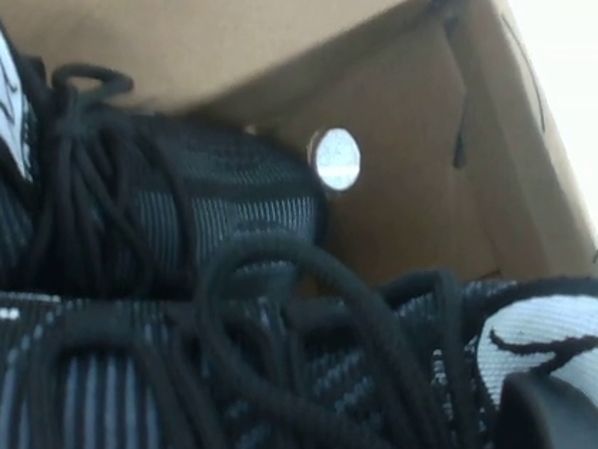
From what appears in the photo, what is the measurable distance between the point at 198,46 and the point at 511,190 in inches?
4.45

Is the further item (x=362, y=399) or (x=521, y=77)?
(x=521, y=77)

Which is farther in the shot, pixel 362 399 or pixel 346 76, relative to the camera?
pixel 346 76

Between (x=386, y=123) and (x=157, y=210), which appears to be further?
(x=386, y=123)

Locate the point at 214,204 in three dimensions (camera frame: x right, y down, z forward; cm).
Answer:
(-2.5, -0.6, 25.6)

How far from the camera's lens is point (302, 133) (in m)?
0.364

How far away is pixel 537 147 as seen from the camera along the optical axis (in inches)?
11.13

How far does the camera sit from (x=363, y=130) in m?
0.342

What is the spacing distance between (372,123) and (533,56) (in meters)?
0.069

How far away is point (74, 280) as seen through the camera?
19.2 centimetres

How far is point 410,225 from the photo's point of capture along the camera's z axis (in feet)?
1.073

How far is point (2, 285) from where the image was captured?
17.4cm

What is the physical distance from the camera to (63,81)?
0.677 ft

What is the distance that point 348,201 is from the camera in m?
0.353

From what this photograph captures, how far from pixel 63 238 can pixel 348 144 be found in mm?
183

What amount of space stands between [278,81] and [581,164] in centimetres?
11.2

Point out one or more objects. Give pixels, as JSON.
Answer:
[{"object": "white-labelled tongue", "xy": [550, 347]}]

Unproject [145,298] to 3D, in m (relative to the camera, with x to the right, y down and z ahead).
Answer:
(-0.039, 0.019, 0.218)
